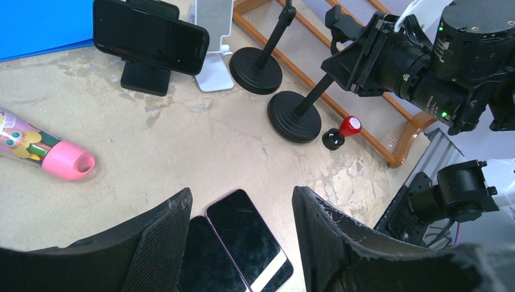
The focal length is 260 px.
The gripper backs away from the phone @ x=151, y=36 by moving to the right.
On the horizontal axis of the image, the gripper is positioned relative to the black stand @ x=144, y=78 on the right.
